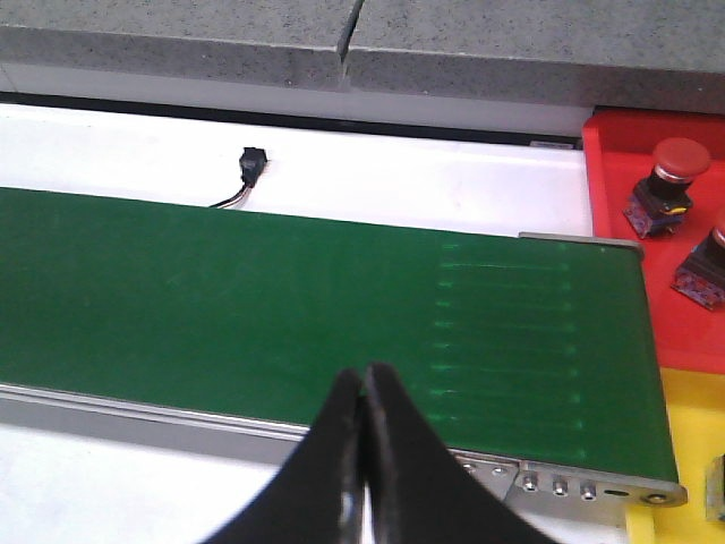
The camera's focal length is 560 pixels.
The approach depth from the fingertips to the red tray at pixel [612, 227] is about 341 millimeters.
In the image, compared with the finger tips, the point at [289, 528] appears lower.
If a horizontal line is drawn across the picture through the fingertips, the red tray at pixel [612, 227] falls above it.
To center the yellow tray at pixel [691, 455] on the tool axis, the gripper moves 200 millimeters to the right and 163 millimeters down.
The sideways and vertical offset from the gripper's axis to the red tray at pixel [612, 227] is 200 millimeters to the right and 65 millimeters down.
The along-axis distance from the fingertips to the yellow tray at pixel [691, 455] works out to 185 millimeters.
